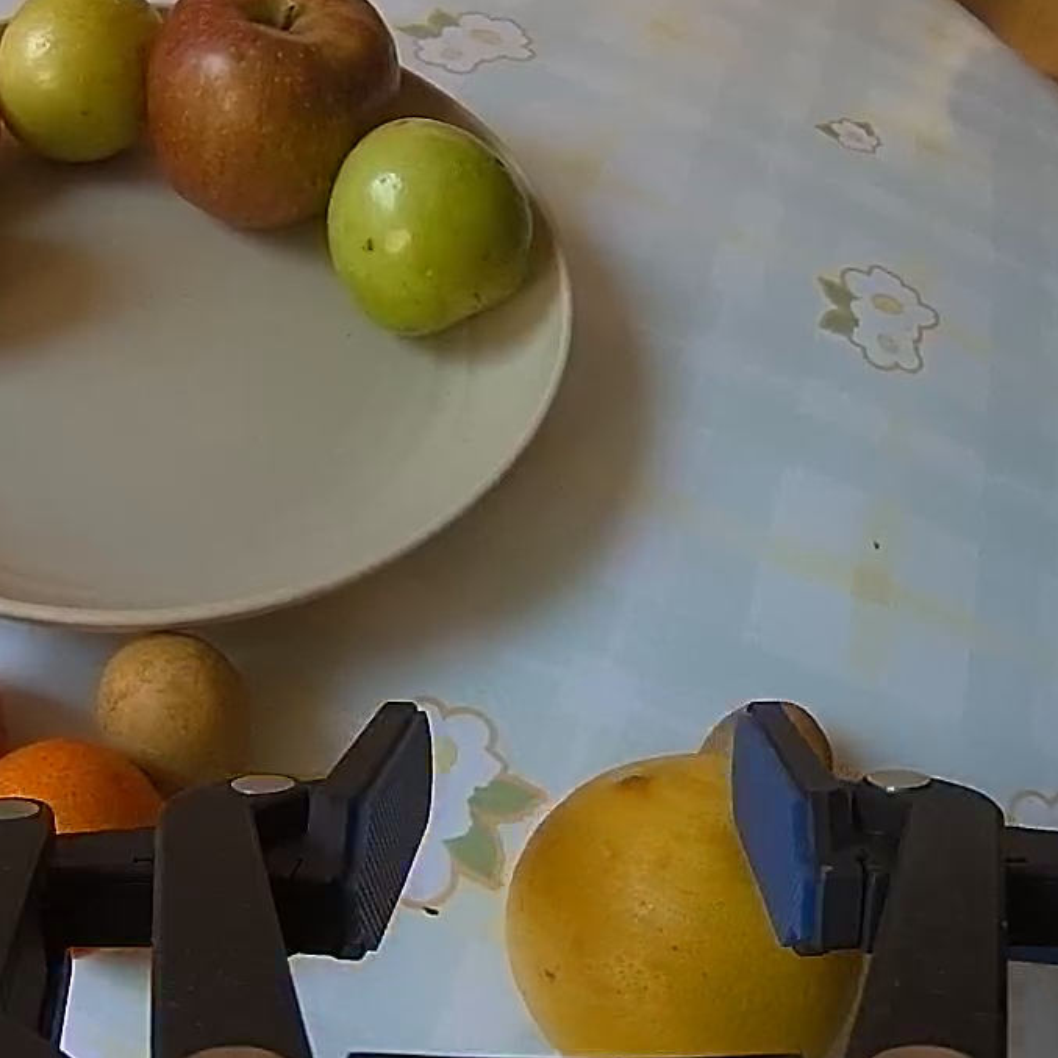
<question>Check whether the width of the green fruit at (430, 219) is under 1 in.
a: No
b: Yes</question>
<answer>a</answer>
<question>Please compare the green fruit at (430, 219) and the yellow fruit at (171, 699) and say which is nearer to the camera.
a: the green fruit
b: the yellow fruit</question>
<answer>b</answer>
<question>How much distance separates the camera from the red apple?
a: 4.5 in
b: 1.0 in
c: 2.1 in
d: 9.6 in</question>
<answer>d</answer>
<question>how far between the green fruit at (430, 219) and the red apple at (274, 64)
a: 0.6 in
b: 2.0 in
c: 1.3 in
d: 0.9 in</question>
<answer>b</answer>
